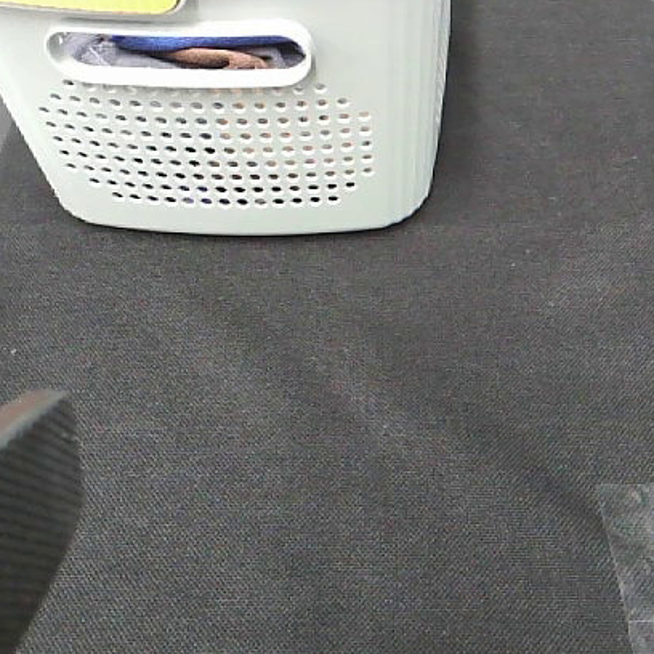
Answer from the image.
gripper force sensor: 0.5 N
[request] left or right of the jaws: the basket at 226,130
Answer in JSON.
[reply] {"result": "left"}
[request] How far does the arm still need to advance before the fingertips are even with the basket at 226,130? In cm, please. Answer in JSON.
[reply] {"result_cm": 29.4}
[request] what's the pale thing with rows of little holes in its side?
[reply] a plastic basket
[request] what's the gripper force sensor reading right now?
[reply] the gripper force sensor reads 0.5 N.
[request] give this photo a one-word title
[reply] laundry
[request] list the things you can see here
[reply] a basket with fabric inside, dark cloth surface, part of a gripper, a clear plastic-looking piece
